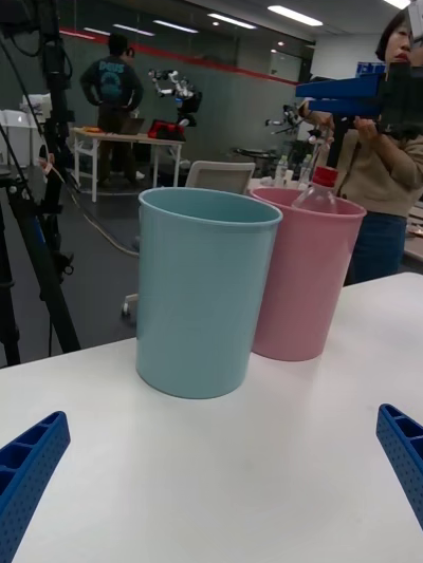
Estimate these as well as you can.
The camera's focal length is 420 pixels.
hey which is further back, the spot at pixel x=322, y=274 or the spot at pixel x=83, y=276 the spot at pixel x=83, y=276
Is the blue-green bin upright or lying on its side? The blue-green bin is standing upright.
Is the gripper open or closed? The gripper is open, with its two blue fingers wide apart.
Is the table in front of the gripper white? Yes, it's white.
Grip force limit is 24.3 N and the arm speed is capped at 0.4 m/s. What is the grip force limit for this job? 24.3 N
